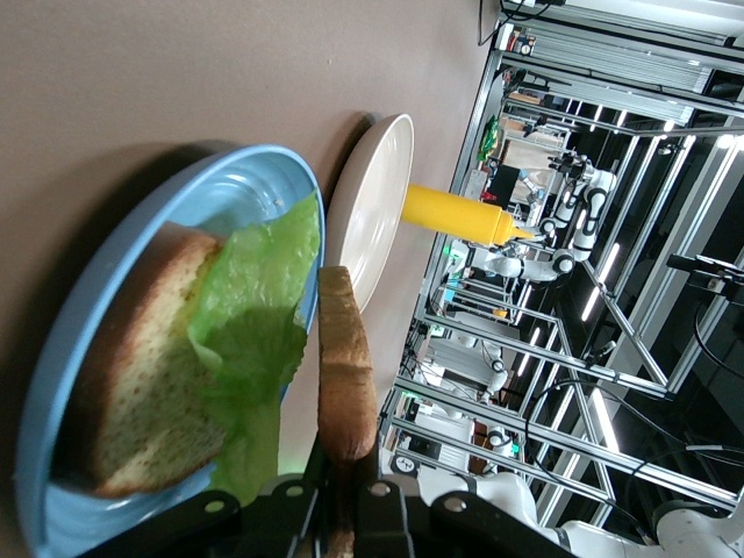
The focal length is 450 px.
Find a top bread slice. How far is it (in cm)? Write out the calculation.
Pixel: (344, 373)
Edges: (319, 412), (376, 412)
Size in pixels = 376 - 319 = 57 px
True size ~ 1.7 cm
Depth = focal length * true size / size in pixels = 450 * 1.7 / 57 = 13.4 cm
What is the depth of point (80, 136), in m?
0.13
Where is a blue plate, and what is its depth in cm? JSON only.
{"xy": [69, 349], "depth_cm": 12.6}
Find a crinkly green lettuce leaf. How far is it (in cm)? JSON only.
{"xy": [250, 337], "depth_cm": 18.6}
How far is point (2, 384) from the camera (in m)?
0.13
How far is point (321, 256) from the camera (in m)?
0.29
